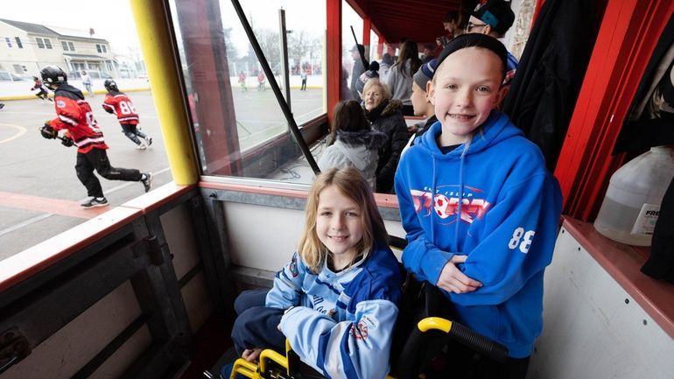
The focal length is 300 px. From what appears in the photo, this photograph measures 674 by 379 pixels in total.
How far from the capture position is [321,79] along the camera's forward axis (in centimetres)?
475

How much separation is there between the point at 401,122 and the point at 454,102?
1352 millimetres

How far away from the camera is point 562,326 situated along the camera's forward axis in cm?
108

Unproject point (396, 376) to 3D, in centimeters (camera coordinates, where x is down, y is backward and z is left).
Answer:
(50, -81, -16)

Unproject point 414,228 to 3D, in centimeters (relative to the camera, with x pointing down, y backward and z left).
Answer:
(13, -101, -26)

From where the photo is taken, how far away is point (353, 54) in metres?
5.46

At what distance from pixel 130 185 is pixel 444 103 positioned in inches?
148

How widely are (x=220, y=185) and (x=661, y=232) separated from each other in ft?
5.44

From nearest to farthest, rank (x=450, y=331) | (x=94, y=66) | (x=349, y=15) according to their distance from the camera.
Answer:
1. (x=450, y=331)
2. (x=94, y=66)
3. (x=349, y=15)

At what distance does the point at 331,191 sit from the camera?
1.01m

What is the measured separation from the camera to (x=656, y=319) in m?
0.68

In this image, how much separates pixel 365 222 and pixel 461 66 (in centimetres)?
54

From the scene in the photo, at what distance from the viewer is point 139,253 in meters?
1.29

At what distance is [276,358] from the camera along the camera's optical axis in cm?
95

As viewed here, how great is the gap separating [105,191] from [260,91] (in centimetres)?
240

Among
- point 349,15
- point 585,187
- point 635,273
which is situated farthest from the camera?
point 349,15

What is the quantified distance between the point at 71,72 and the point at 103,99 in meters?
1.98

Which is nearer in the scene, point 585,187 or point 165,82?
point 585,187

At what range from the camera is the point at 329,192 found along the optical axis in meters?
1.02

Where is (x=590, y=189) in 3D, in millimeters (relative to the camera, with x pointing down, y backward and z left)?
(0, -1045, -878)

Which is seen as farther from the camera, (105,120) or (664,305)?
(105,120)

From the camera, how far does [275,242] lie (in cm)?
172

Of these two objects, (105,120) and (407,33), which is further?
(407,33)
